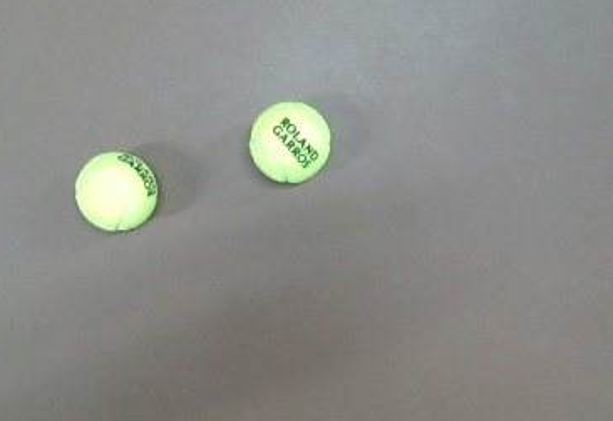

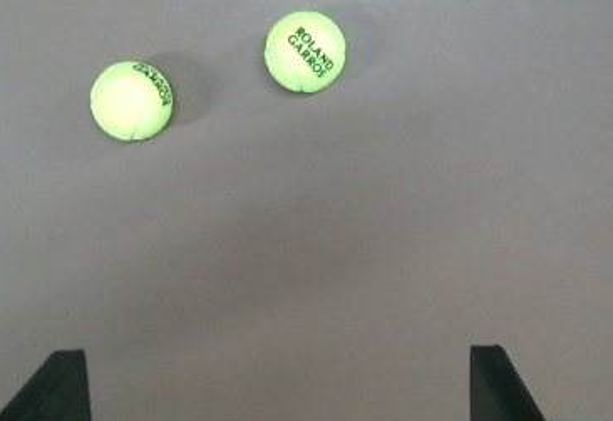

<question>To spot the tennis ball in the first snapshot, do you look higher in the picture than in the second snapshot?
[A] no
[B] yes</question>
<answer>A</answer>
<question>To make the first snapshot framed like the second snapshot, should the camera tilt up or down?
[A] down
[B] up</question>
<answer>A</answer>
